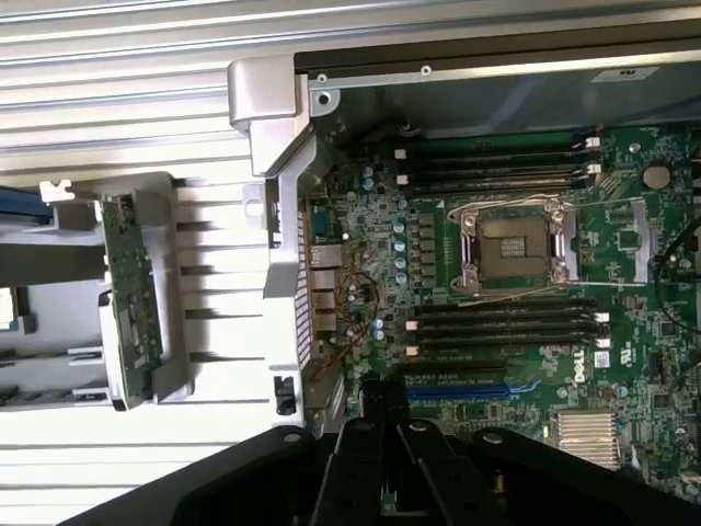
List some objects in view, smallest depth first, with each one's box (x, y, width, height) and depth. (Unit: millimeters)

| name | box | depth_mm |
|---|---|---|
| green motherboard | [100, 196, 62, 206] | 336 |
| silver heat sink | [558, 410, 61, 59] | 342 |
| green motherboard | [307, 125, 394, 377] | 349 |

